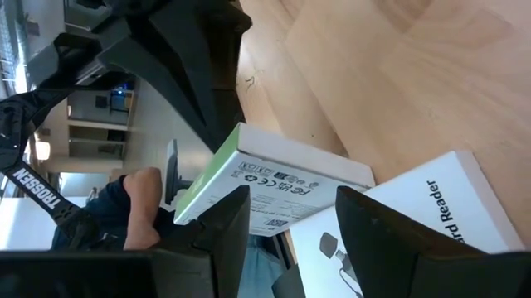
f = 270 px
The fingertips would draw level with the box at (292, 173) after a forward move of 2.1 centimetres.
